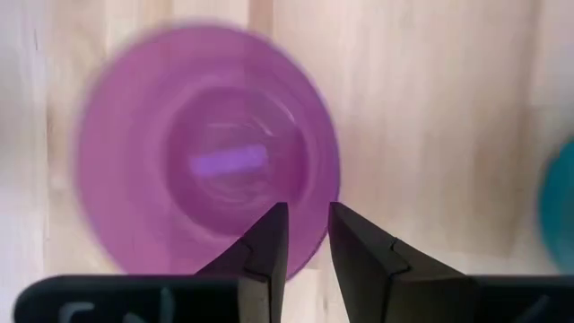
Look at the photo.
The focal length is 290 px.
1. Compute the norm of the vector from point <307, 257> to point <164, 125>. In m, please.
0.110 meters
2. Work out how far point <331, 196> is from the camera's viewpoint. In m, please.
0.154 meters
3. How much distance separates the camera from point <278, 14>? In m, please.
0.154 meters
